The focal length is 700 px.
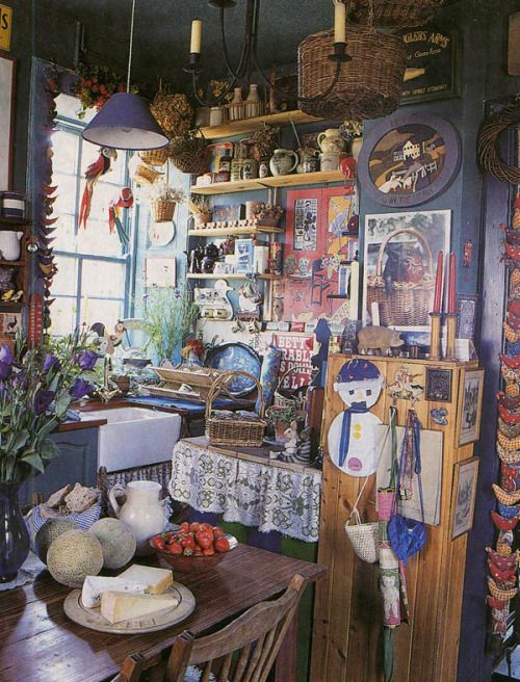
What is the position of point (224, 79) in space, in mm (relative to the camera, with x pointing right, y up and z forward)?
(-311, 2267, 6082)

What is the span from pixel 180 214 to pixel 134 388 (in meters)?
1.74

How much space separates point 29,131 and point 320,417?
128 inches

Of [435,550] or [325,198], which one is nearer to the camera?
[435,550]

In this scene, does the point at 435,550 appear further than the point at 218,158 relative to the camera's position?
No

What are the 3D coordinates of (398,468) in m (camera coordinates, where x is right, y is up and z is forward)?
(0.55, -0.51, 2.79)

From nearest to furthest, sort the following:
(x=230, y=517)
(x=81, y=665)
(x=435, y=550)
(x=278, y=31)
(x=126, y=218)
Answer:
(x=81, y=665) < (x=435, y=550) < (x=230, y=517) < (x=278, y=31) < (x=126, y=218)

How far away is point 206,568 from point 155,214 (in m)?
4.56

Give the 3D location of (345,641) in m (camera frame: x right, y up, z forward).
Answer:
(0.36, -1.27, 2.96)

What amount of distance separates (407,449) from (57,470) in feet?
7.43

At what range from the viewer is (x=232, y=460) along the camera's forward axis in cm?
334

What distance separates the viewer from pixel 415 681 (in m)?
2.74

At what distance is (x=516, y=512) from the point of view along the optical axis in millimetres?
2941

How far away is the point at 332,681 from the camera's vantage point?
300cm

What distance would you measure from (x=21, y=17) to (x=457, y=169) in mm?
3644

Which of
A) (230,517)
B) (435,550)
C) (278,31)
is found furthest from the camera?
(278,31)

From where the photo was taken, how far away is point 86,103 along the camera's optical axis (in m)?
5.50

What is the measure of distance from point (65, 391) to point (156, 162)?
432 cm

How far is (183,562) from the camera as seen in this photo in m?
2.10

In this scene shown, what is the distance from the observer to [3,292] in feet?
16.0

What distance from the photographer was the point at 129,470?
4.62 m

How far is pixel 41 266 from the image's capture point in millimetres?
5125
